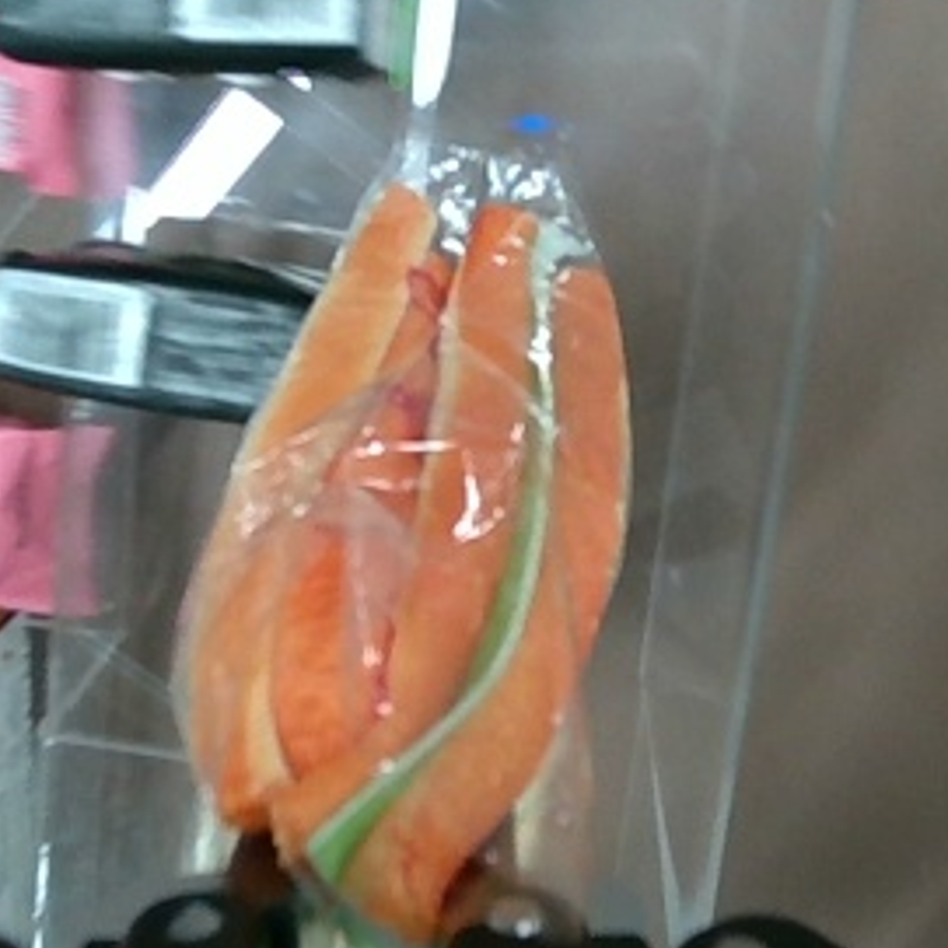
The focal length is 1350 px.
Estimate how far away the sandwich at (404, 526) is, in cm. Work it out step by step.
True size ≈ 4.4 cm
Edges: (234, 465), (606, 599)
Apparent size = √((606 - 234)² + (599 - 465)²) = 395 px
Distance = focal length × true size / apparent size = 1350 × 4.4 / 395 = 15.0 cm
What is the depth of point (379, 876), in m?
0.122
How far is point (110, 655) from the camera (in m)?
0.416
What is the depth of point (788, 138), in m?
0.383
